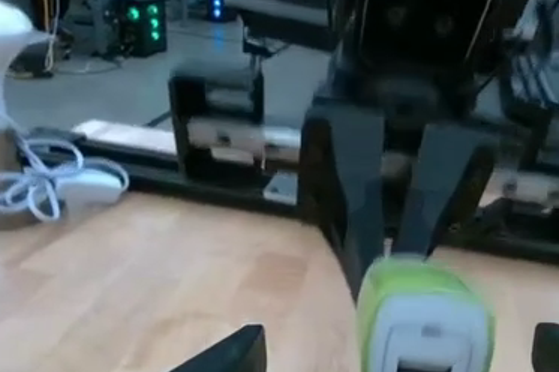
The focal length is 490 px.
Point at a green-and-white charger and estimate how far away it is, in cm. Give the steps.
Position in the image: (424, 317)
Edge pixels: (358, 333), (493, 333)
Span in the image = 493 - 358 = 135 px
Physical span ≈ 3.0 cm
Distance = focal length × physical span / span in the image = 490 × 3.0 / 135 = 10.9 cm
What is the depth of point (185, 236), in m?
0.451
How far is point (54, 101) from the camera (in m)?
3.106
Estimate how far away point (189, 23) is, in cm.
514.0
